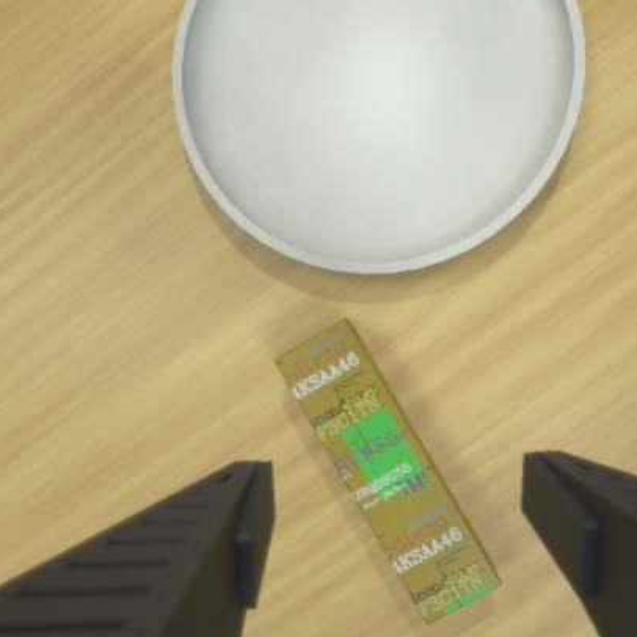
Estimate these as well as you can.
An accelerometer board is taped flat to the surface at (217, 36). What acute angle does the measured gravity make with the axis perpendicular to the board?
24°
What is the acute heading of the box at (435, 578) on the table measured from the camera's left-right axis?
60°
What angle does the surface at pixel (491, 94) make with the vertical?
90°
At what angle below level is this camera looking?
82°
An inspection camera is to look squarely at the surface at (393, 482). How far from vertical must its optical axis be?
0°
